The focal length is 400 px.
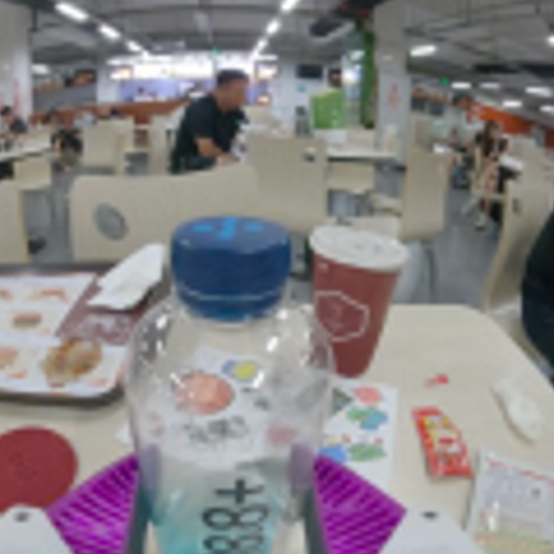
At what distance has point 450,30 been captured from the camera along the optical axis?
546.6 cm

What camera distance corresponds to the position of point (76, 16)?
4633mm

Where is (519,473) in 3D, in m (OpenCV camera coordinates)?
(0.211, 0.157, 0.261)

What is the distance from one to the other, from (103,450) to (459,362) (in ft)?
1.223

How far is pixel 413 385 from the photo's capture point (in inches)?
14.82

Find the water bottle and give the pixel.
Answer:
(219, 436)

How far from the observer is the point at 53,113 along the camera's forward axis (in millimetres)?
5625

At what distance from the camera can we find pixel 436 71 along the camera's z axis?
659.6 cm

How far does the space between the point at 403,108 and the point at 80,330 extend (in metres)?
6.741

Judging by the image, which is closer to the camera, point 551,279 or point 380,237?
point 380,237

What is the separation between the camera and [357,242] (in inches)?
14.25

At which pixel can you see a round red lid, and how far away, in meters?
(25, 468), 0.232 meters

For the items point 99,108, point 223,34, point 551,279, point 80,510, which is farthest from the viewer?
point 223,34

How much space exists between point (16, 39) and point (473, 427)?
24.114 feet

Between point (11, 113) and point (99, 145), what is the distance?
1.906 m

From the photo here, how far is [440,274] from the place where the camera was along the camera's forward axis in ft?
8.772

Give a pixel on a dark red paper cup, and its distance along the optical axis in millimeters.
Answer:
(357, 288), 336 millimeters

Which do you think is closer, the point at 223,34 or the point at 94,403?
the point at 94,403

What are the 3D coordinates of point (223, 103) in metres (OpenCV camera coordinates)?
(-0.294, -1.045, 2.256)

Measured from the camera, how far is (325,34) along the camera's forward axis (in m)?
6.520
